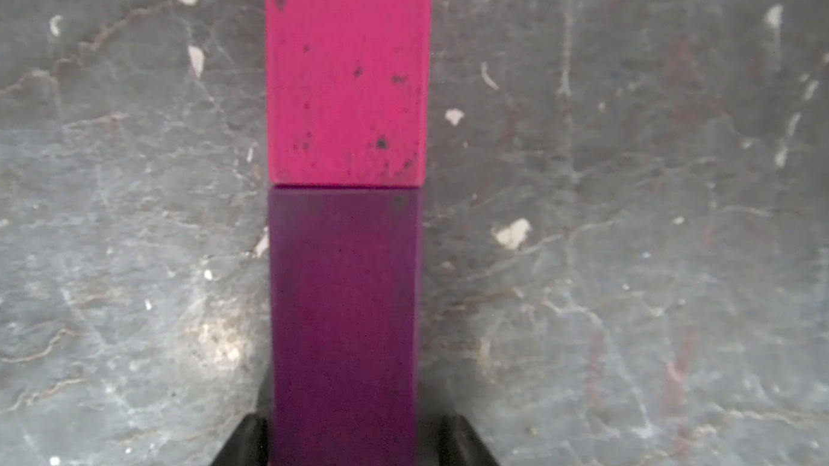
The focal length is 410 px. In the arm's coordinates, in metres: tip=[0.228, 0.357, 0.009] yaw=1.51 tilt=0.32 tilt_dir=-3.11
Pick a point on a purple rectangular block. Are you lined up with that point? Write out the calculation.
Purple rectangular block: at (343, 340)
Spot straight below the gripper: (361, 432)
Gap right in the picture ~ -0.004 m
Gap up in the picture ~ 0.028 m
Picture right, in the arm's axes = (cos(yaw), sin(yaw)) = (cos(1.51), sin(1.51)) = (0.061, 0.998)
Picture up, in the arm's axes = (-sin(yaw), cos(yaw)) = (-0.998, 0.061)
Move = gap right * picture right + gap up * picture up = -0.004 * (0.061, 0.998) + 0.028 * (-0.998, 0.061) = (-0.028, -0.002) m
Goal = tip + move = (0.228, 0.357) + (-0.028, -0.002) = (0.200, 0.355) m
Distance to move = sqrt((-0.028)**2 + (-0.002)**2) = 0.028 m
Lined up (within 0.02 m)? 0.028 >= 0.02, so no
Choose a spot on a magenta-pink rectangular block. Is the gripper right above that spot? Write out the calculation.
Magenta-pink rectangular block: at (346, 14)
Spot straight below the gripper: (361, 432)
Gap right in the picture ~ -0.003 m
Gap up in the picture ~ 0.083 m
Picture right, in the arm's axes = (cos(yaw), sin(yaw)) = (cos(1.51), sin(1.51)) = (0.061, 0.998)
Picture up, in the arm's axes = (-sin(yaw), cos(yaw)) = (-0.998, 0.061)
Move = gap right * picture right + gap up * picture up = -0.003 * (0.061, 0.998) + 0.083 * (-0.998, 0.061) = (-0.083, 0.002) m
Goal = tip + move = (0.228, 0.357) + (-0.083, 0.002) = (0.145, 0.359) m
Distance to move = sqrt((-0.083)**2 + 0.002**2) = 0.083 m
Lined up (within 0.02 m)? 0.083 >= 0.02, so no
